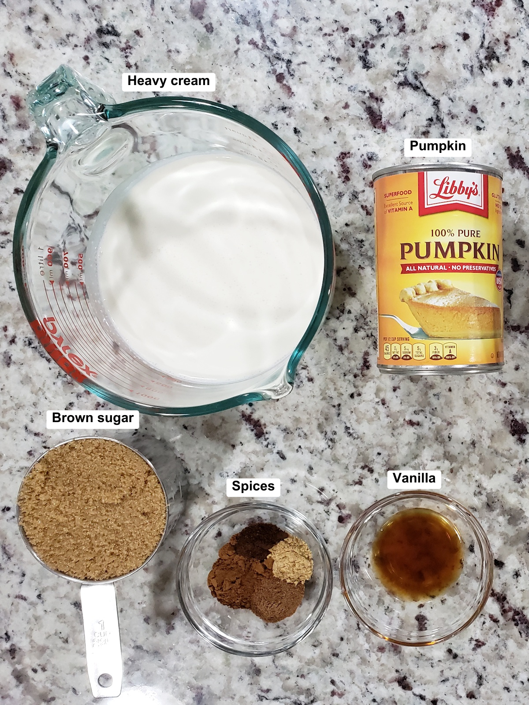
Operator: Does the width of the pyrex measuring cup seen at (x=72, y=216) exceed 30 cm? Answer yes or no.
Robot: No
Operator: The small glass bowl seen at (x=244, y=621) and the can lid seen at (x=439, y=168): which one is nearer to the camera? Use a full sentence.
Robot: Between the can lid seen at (x=439, y=168) and the small glass bowl seen at (x=244, y=621), the nearer to the camera turns out to be the can lid.
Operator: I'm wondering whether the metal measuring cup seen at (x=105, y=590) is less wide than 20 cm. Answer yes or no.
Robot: Yes
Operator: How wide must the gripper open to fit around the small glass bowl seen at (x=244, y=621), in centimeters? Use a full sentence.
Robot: The small glass bowl seen at (x=244, y=621) is roughly 9.3 cm across.
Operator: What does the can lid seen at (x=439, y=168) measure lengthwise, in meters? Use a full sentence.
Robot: The span of the can lid seen at (x=439, y=168) along its longest direction is 0.066 m.
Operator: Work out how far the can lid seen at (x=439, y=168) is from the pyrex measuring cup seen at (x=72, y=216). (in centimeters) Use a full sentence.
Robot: The 3D distance between the can lid seen at (x=439, y=168) and the pyrex measuring cup seen at (x=72, y=216) comes to 19.3 cm.
